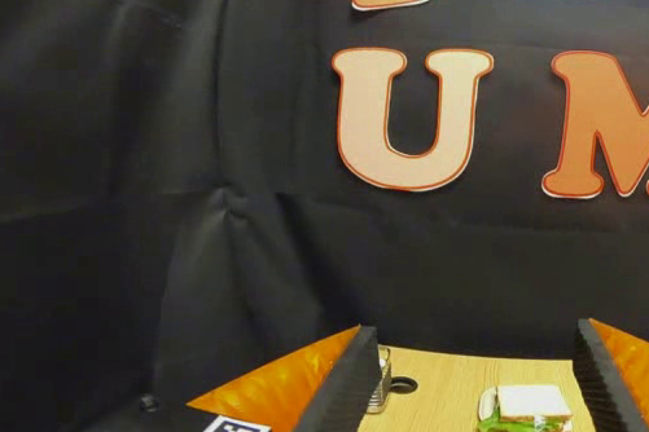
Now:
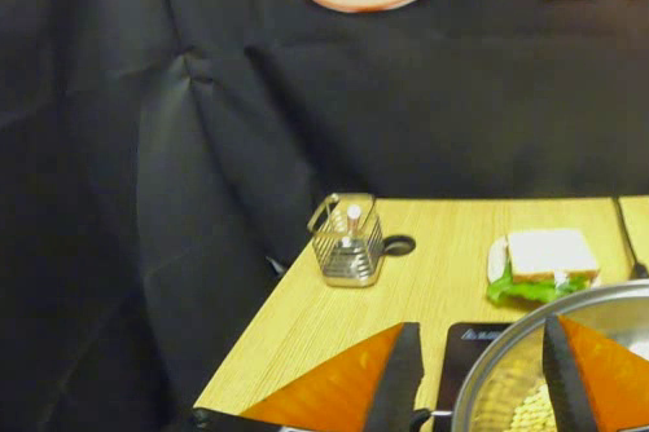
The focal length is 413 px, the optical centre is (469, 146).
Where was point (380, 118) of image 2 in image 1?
[393, 278]
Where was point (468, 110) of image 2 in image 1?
[470, 282]
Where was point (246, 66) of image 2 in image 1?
[279, 211]
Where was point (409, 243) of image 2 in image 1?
[412, 384]
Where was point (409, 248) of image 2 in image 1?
[412, 388]
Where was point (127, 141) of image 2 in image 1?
[165, 256]
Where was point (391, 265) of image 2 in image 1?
[395, 400]
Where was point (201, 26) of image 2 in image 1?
[245, 166]
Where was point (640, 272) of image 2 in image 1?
hidden
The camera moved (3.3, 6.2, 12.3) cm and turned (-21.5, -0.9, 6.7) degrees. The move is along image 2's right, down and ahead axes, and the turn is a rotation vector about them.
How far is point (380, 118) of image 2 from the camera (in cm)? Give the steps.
In image 1: (393, 278)
Lens distortion: too large to triangulate
Depth by eye: about 68.0 cm
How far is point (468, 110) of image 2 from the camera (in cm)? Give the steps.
In image 1: (470, 282)
Lens distortion: too large to triangulate
Depth by eye: about 66.5 cm
